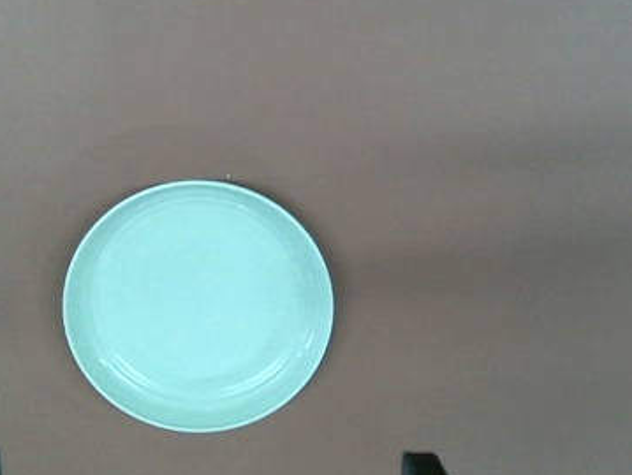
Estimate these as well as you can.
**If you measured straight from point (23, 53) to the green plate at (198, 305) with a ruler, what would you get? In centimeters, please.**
21.8 centimetres

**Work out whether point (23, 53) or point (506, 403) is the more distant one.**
point (506, 403)

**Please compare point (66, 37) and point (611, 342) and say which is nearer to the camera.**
point (66, 37)

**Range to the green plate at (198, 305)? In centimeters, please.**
50.6 centimetres

